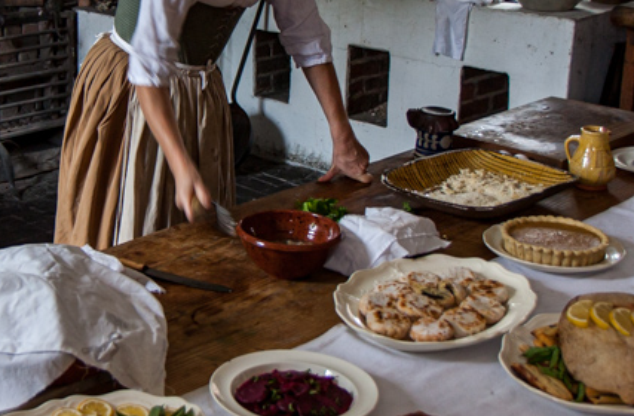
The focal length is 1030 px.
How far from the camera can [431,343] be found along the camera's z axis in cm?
183

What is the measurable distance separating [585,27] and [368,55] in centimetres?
128

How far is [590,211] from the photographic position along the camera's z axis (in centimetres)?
260

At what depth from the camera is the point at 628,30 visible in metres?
4.73

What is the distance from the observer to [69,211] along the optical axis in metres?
2.91

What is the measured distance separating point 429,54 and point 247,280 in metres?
3.16

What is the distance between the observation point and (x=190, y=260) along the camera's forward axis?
2.17 meters

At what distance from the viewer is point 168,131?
7.87 feet

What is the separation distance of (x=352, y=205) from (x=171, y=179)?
22.9 inches

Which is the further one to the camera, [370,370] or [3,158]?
[3,158]

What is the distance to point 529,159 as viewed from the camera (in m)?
2.85

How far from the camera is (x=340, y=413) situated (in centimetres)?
163

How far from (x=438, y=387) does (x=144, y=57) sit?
3.60 ft

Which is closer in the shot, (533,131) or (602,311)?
(602,311)

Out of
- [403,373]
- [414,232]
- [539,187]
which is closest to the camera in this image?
[403,373]

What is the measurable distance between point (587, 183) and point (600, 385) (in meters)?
1.09

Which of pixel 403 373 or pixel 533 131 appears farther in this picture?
pixel 533 131

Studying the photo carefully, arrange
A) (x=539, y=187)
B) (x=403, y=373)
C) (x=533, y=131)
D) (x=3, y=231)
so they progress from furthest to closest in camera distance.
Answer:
(x=3, y=231), (x=533, y=131), (x=539, y=187), (x=403, y=373)

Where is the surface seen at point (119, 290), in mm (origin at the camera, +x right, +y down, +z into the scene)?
(-353, 148, 1829)

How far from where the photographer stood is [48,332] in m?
1.59

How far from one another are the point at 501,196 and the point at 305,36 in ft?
2.36

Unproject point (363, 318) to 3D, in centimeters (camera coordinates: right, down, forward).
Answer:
(8, 20, 192)

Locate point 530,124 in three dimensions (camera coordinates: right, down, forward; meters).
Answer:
(0.65, -0.26, 3.26)
